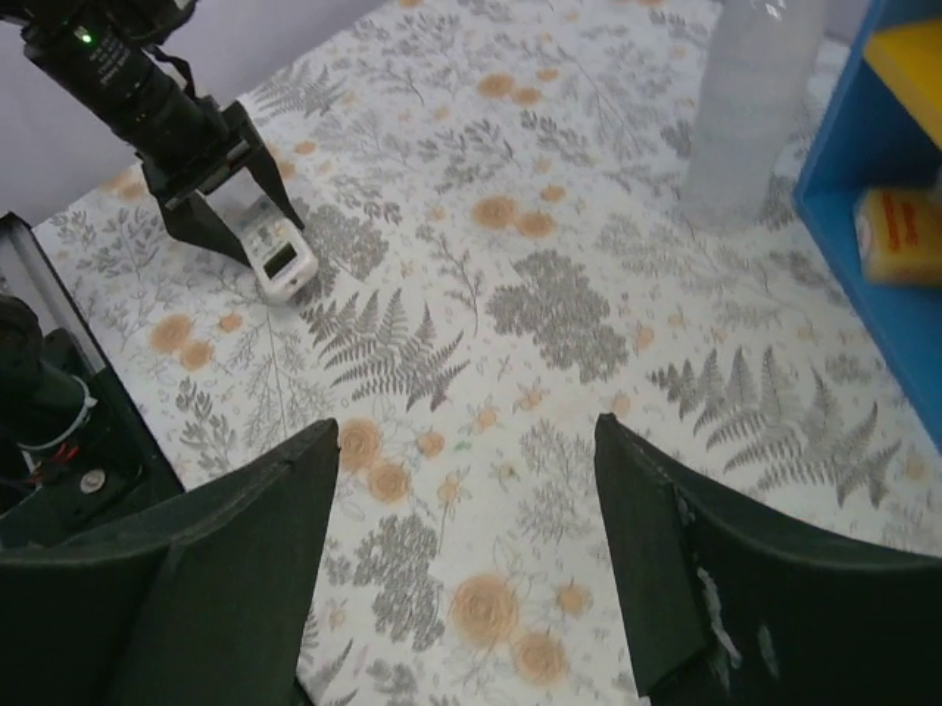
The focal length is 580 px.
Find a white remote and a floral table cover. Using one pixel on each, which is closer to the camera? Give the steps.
White remote: at (283, 261), depth ≈ 47.3 cm
Floral table cover: at (482, 153), depth ≈ 55.3 cm
Comparison: 47.3 < 55.3
Answer: white remote
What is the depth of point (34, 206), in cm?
62.8
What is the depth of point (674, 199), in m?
0.48
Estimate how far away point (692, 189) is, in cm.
44.8
